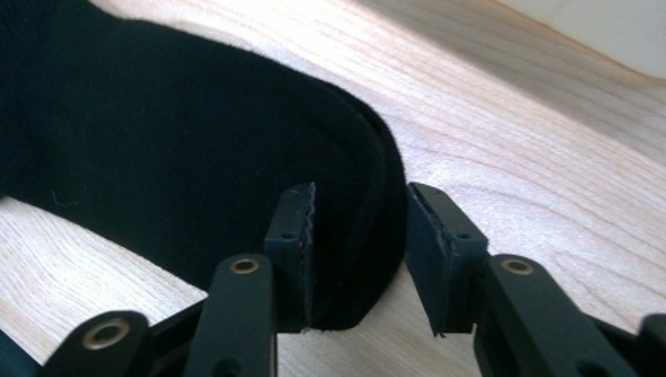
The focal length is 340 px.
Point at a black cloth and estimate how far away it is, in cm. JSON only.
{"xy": [165, 129], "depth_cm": 11.2}
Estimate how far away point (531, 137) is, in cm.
11.5
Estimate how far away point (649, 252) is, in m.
0.107
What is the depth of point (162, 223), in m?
0.106
